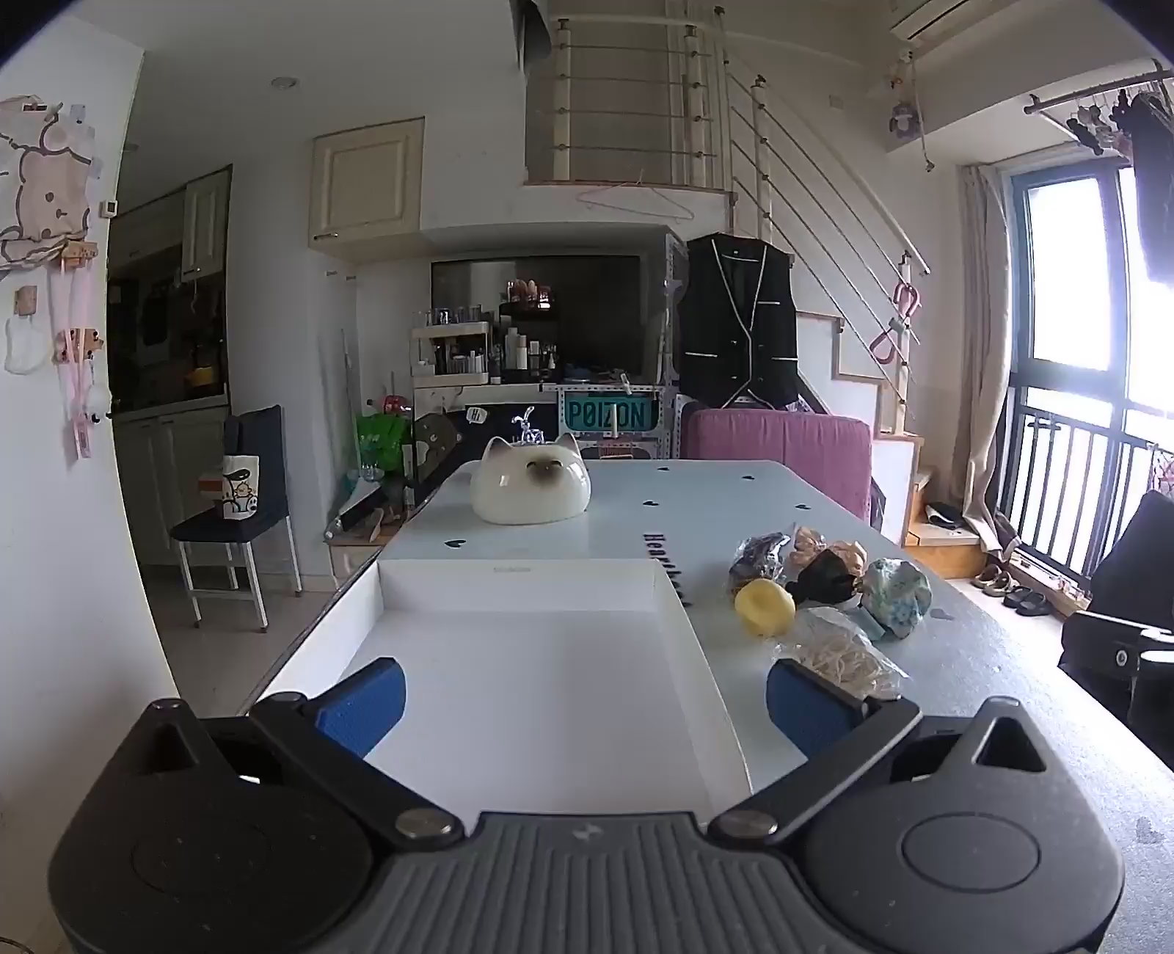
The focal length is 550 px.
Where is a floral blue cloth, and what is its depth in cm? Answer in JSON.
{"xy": [894, 596], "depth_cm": 44.8}
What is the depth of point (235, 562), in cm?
219.2
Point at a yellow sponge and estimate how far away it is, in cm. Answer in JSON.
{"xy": [765, 607], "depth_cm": 45.0}
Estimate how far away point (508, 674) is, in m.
0.41
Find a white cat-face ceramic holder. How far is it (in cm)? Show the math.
Location: (529, 483)
Edge pixels: (471, 483), (589, 477)
Span in the image = √((589 − 471)² + (483 − 477)²) = 118 px
Real span ≈ 17.3 cm
Depth = focal length × real span ÷ span in the image = 550 × 17.3 ÷ 118 = 80.6 cm
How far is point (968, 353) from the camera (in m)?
2.32
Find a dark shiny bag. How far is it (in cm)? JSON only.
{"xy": [759, 551], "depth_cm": 56.3}
